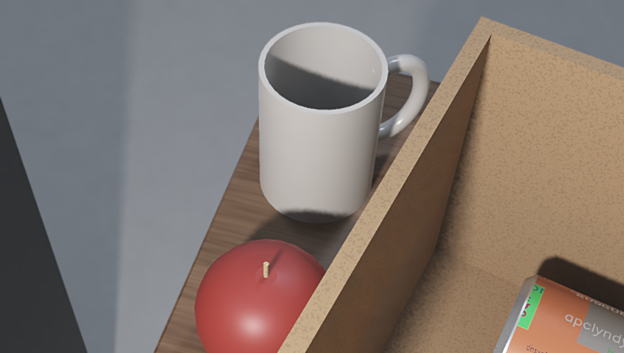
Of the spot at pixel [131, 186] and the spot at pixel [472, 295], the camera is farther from the spot at pixel [131, 186].
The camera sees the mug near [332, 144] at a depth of 47.2 centimeters.
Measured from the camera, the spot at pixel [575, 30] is 190.4 centimeters away.
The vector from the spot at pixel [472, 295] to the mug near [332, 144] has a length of 11.7 centimeters.
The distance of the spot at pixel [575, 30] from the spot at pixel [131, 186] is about 98.8 centimeters.
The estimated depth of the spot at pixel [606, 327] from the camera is 40.5 centimeters.
